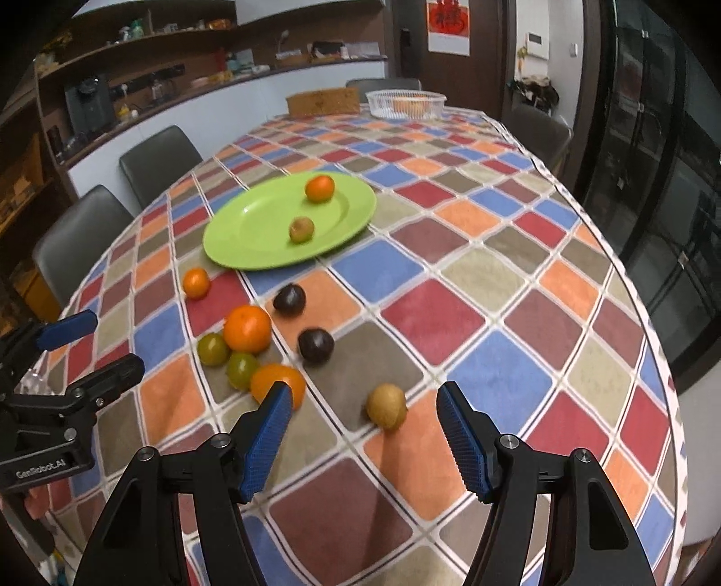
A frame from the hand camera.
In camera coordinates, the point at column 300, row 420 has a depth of 17.5 cm.
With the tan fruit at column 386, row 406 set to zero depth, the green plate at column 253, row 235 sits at 15.5 cm.
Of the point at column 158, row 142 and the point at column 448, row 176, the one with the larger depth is the point at column 158, row 142.
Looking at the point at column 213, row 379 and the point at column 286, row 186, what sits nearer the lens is the point at column 213, row 379.
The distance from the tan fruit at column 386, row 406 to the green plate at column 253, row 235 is 26.2 cm.
